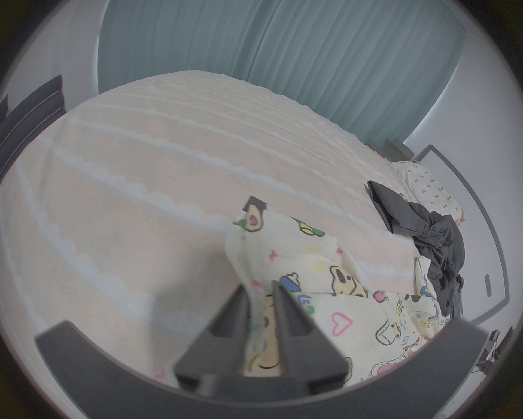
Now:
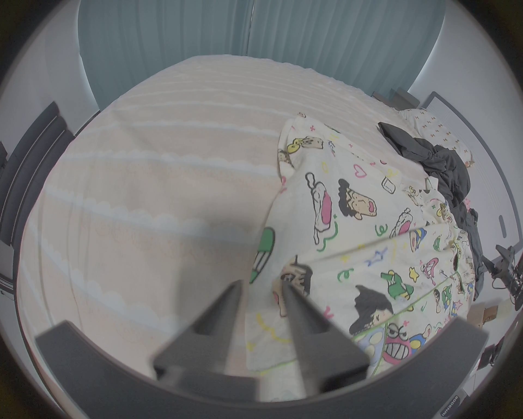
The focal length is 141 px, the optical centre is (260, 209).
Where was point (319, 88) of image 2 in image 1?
[304, 127]
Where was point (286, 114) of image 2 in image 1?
[218, 164]
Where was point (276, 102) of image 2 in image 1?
[220, 141]
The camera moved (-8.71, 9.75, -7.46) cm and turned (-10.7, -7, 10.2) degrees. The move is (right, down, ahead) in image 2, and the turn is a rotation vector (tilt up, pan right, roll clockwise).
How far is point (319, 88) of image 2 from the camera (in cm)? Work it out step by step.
Same point in image 1: (304, 127)
Lens distortion: too large to triangulate
Depth by eye ≈ 38.4 cm
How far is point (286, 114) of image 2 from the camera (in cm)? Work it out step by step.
Same point in image 1: (218, 164)
Lens distortion: too large to triangulate
Depth by eye ≈ 22.2 cm
